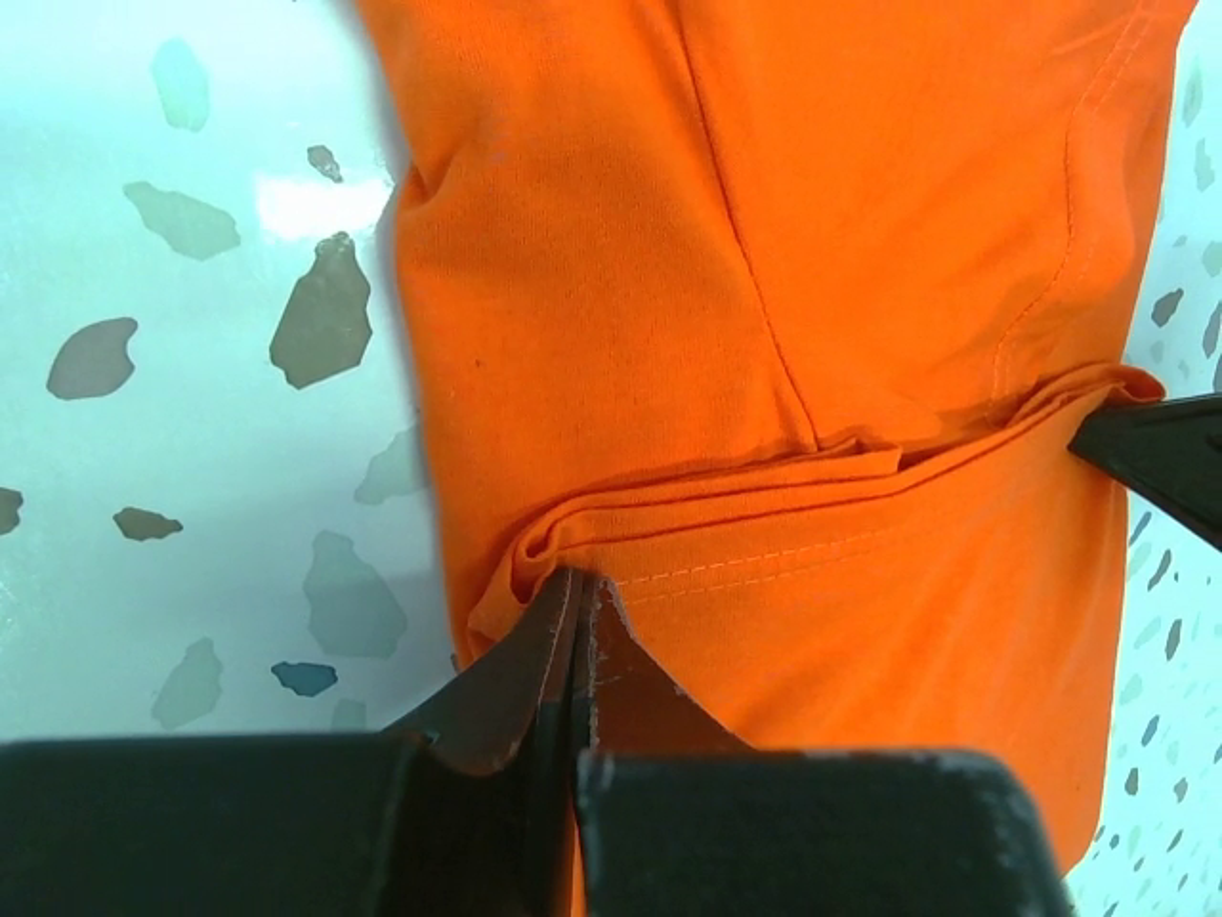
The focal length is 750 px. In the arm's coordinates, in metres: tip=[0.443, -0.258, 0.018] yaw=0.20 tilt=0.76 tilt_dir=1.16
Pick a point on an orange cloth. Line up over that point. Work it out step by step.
Orange cloth: at (770, 277)
Spot straight below the gripper: (571, 579)
Gap right in the picture ≈ 0.043 m
Gap up in the picture ≈ 0.060 m
Picture right, in the arm's axes = (cos(yaw), sin(yaw)) = (cos(0.20), sin(0.20)) = (0.980, 0.199)
Picture up, in the arm's axes = (-sin(yaw), cos(yaw)) = (-0.199, 0.980)
Move = gap right × picture right + gap up × picture up = 0.043 × (0.980, 0.199) + 0.060 × (-0.199, 0.980) = (0.030, 0.067) m
New position = tip + move = (0.443, -0.258) + (0.030, 0.067) = (0.473, -0.191) m
Length of the move = √(0.030² + 0.067²) = 0.073 m
Lined up before the move (within 0.02 m)? 0.073 ≥ 0.02, so no
